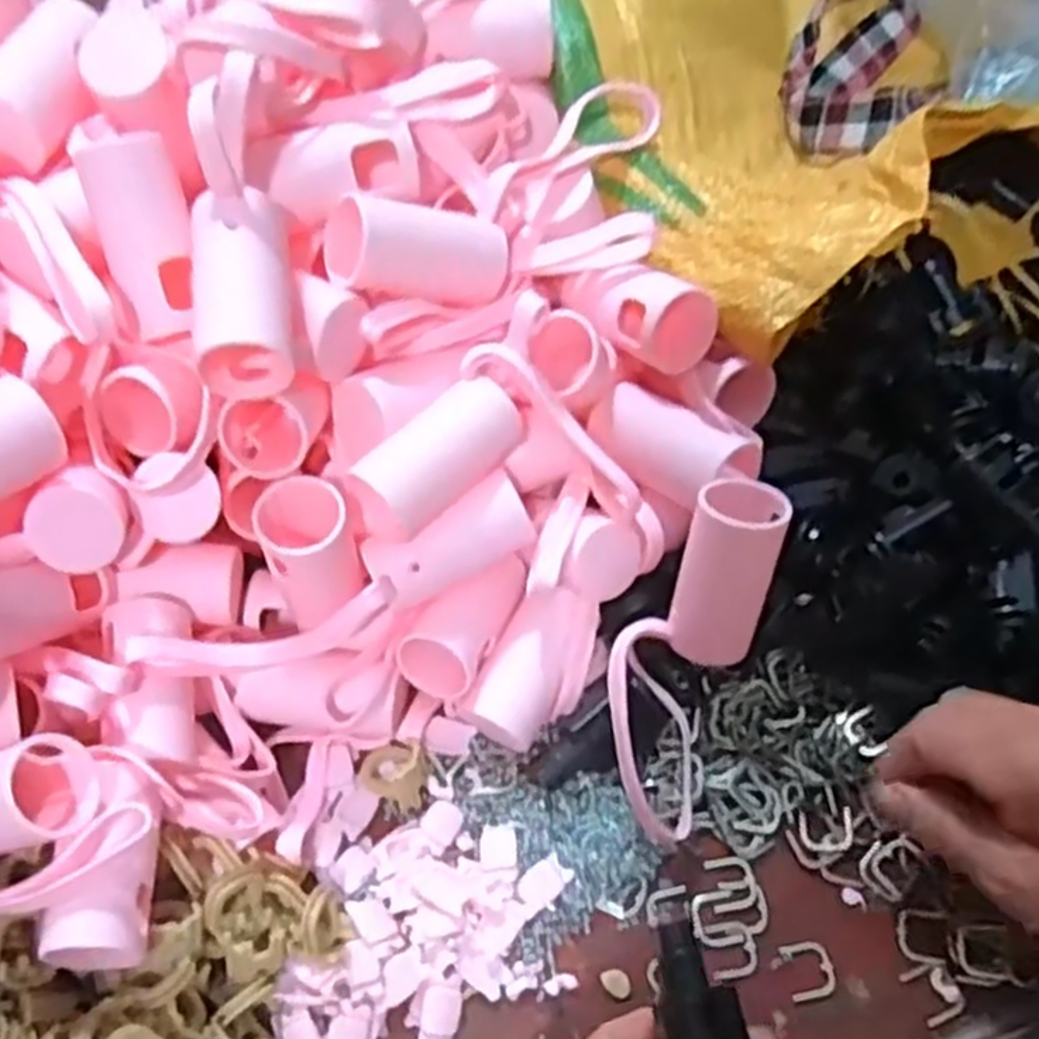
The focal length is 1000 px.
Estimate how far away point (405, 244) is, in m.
0.346
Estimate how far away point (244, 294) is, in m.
0.311
